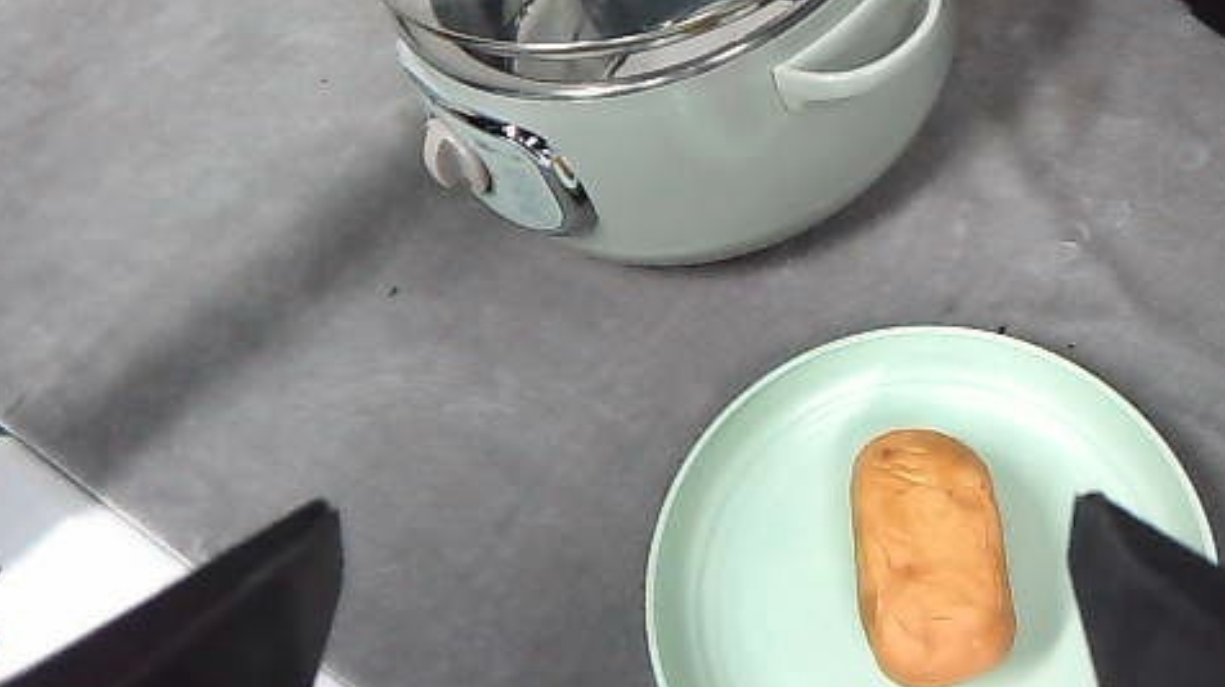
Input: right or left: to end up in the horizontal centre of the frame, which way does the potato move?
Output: Left
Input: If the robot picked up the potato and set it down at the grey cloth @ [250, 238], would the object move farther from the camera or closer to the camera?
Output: Farther
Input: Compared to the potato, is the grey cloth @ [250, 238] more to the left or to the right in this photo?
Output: Left
